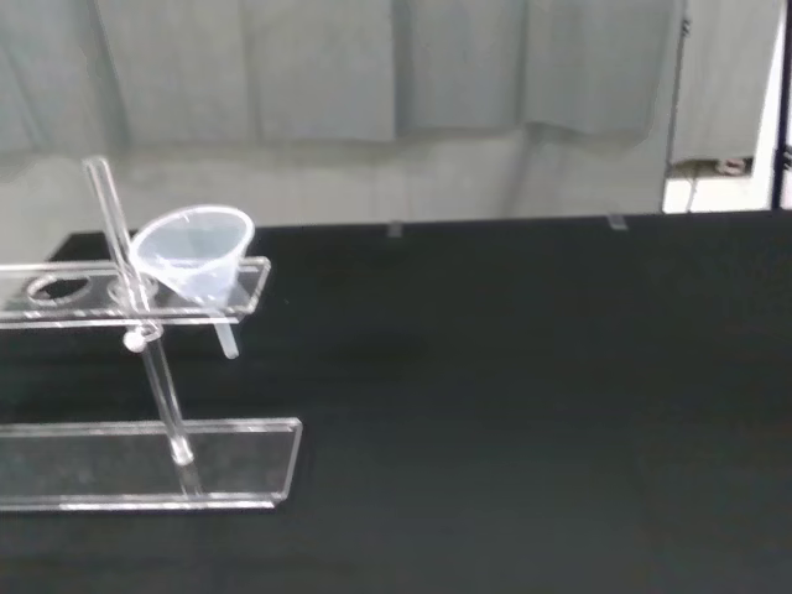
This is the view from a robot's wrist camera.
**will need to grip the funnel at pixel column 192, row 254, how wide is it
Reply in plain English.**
Around 7.5 cm across.

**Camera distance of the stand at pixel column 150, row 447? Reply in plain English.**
Around 69.5 cm.

